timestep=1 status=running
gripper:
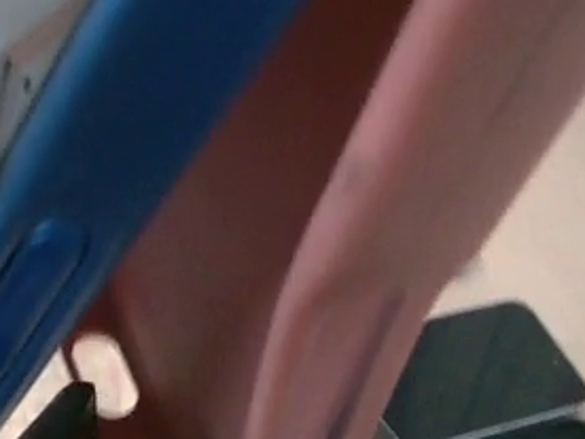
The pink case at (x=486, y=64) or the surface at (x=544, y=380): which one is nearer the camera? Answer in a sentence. Out of the pink case at (x=486, y=64) and the surface at (x=544, y=380), closest to the camera is the pink case at (x=486, y=64).
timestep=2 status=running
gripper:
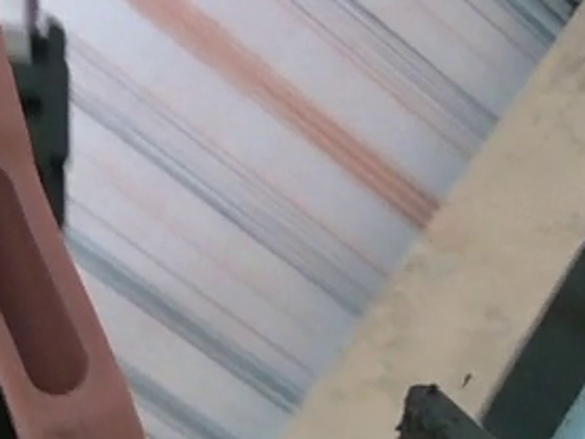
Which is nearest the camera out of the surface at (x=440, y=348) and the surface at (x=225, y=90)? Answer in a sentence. Between the surface at (x=440, y=348) and the surface at (x=225, y=90), the one that comes first in depth is the surface at (x=440, y=348).
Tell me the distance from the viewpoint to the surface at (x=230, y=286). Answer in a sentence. In camera coordinates, the surface at (x=230, y=286) has a depth of 31.6 inches.
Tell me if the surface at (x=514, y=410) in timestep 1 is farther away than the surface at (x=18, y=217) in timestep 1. Yes
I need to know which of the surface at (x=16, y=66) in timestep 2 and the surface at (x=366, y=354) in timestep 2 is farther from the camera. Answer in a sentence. Between the surface at (x=366, y=354) in timestep 2 and the surface at (x=16, y=66) in timestep 2, the one that lies farther from the camera is the surface at (x=366, y=354) in timestep 2.
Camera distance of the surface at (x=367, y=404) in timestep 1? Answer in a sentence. Looking through the camera, the surface at (x=367, y=404) in timestep 1 is about 2.7 inches away.
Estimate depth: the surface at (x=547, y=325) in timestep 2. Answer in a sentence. Relative to the camera, the surface at (x=547, y=325) in timestep 2 sits at a depth of 21.7 inches.
